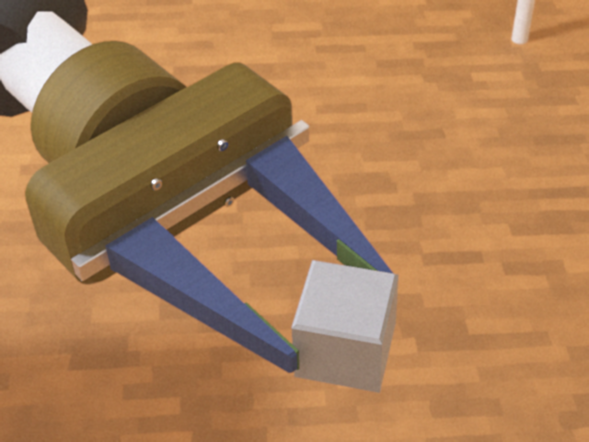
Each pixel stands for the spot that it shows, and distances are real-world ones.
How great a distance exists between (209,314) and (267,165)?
78mm

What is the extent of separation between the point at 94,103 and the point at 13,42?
75 mm

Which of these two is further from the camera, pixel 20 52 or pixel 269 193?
pixel 20 52

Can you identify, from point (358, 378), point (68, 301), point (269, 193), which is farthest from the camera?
point (68, 301)

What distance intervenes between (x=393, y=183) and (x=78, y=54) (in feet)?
3.794

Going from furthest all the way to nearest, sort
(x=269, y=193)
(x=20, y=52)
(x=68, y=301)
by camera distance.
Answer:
(x=68, y=301)
(x=20, y=52)
(x=269, y=193)

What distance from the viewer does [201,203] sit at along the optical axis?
448 millimetres

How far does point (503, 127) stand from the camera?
170.3cm

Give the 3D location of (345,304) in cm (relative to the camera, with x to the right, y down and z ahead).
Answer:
(1.8, 3.0, 38.6)

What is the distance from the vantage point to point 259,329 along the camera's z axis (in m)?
0.393

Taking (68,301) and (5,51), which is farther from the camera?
(68,301)

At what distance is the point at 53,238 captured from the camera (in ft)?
1.416

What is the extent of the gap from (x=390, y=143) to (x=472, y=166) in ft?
0.439

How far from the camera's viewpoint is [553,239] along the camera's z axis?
1.503m

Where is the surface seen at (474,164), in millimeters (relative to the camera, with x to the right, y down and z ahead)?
(275, -87, 1631)

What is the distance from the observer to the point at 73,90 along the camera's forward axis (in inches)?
17.83

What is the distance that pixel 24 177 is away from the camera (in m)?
1.598

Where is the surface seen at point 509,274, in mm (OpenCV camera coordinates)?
(292, 73, 1449)

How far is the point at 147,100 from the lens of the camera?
17.98 inches

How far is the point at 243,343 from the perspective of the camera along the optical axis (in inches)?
15.77

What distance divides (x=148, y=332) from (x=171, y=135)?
948mm

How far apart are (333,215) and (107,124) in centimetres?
10.4
